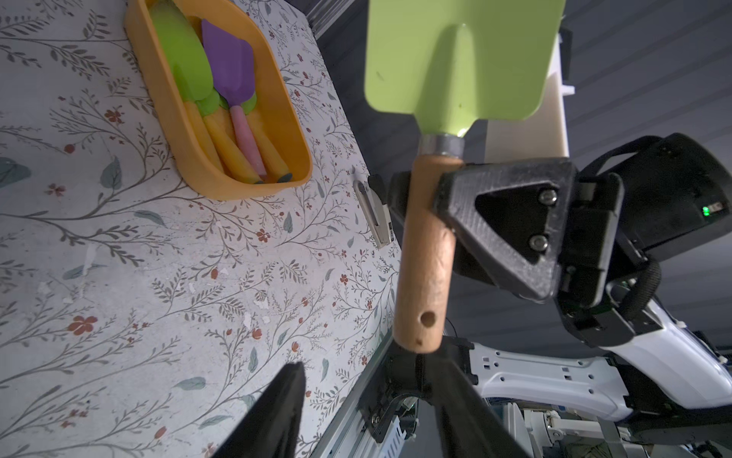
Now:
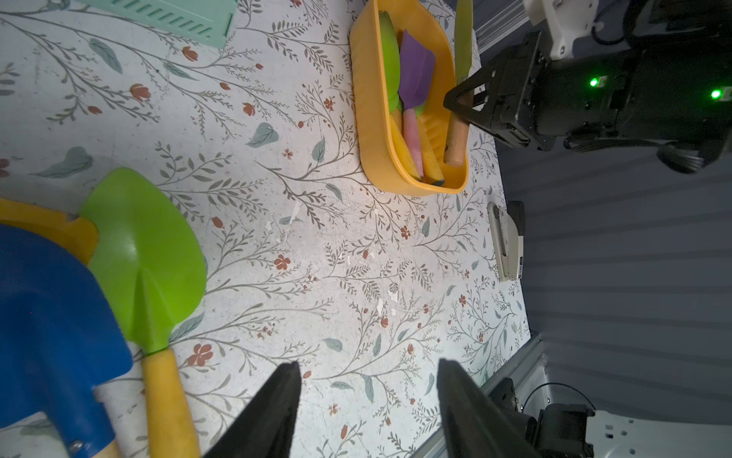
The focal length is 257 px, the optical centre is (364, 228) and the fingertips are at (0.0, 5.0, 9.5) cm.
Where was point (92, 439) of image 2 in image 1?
out of view
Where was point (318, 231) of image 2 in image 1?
[136, 269]
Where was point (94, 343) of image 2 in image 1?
out of view
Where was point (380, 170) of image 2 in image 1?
[205, 180]
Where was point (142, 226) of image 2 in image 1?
out of view
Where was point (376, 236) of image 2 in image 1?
[225, 250]
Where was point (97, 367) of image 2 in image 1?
out of view
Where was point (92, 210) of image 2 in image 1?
out of view
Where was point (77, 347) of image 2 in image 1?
out of view
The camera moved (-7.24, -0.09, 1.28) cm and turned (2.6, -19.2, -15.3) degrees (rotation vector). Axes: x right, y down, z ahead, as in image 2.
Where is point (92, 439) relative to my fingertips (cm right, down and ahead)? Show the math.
Match in image 1: out of view, so can't triangulate
Depth by eye ~ 14.4 cm
Right of the camera ~ -15.3 cm
Down from the camera ~ 11.1 cm
From the fingertips = (right, down, depth) - fingertips = (-15.3, 11.1, 14.4) - (0.0, 5.0, 9.5) = (-15.3, 6.1, 4.9) cm
If I closed now, would that point be between the fingertips? no
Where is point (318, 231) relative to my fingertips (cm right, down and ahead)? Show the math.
Match in image 1: (136, 269)
Lens distortion: small
Corrected for the turn = (136, 269) rotated by (-2.6, 19.2, 15.3) degrees = (254, 232)
Shift in x = 254 - 318 = -64 px
Pixels from centre = 254 - 364 = -110 px
Depth = (focal length * move right - pixels from centre * move ahead) / shift = (257 * (-7.24) - (-110) * 1.28) / (-64) = (-1860.68 - (-140.8)) / (-64) = -1719.88 / (-64) = 26.9 cm
Right of the camera = (x - centre x) * depth / focal length = (318 - 364) * 26.9 / 257 = -4.8 cm
Down from the camera = (y - centre y) * depth / focal length = (231 - 228) * 26.9 / 257 = 0.3 cm
From the fingertips = (right, down, depth) - fingertips = (-4.8, 0.3, 26.9) - (0.0, 5.0, 9.5) = (-4.8, -4.7, 17.4) cm
If I closed now, would that point be between the fingertips? no
